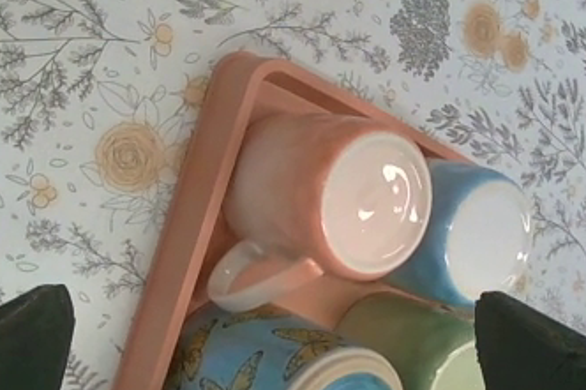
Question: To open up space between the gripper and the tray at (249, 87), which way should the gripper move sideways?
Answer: right

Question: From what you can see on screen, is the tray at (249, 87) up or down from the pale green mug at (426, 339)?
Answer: up

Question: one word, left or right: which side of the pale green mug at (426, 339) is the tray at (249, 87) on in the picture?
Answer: left

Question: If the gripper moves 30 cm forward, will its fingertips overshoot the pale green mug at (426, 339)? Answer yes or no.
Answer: yes

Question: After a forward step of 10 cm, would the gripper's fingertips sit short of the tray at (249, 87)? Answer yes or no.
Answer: yes

